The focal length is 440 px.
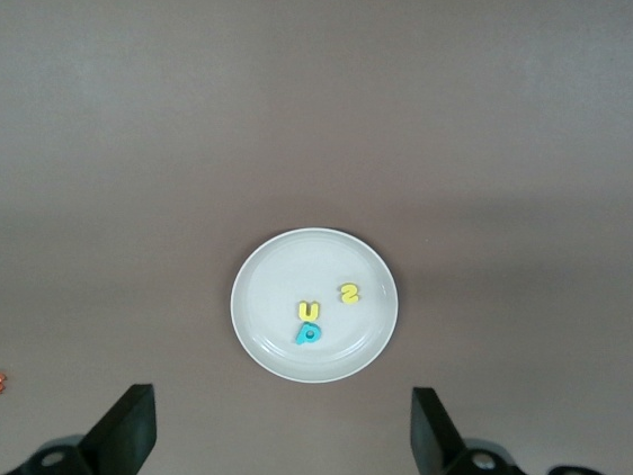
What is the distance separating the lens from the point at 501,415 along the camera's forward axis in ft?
1.901

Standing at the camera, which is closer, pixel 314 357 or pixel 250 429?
pixel 314 357

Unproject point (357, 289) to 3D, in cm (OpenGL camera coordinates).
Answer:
(5.0, -6.4, -53.0)

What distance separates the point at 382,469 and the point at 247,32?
58.5 cm

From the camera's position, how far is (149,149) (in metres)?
0.495

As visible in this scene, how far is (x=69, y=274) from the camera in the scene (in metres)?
0.532

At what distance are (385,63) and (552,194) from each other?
0.246 m

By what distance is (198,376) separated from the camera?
0.567m

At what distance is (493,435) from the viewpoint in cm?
58.6

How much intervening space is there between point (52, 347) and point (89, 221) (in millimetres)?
181

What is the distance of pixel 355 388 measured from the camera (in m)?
0.571

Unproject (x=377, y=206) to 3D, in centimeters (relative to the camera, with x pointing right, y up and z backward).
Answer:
(7.2, 3.6, -51.1)

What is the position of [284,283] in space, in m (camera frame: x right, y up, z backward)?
(-0.039, -0.055, -0.530)

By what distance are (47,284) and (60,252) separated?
0.151 feet

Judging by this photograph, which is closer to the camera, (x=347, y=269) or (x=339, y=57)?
(x=339, y=57)

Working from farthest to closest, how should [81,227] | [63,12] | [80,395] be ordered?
1. [80,395]
2. [81,227]
3. [63,12]

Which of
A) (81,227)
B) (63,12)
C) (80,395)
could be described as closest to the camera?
(63,12)

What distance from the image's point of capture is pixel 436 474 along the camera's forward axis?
11.7 cm

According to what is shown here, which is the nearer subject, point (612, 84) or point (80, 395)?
point (612, 84)

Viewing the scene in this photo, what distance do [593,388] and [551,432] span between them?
82mm

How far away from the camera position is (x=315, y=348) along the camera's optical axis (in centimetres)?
55.1

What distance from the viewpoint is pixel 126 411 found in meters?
0.128

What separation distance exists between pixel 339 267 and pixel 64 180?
13.29 inches
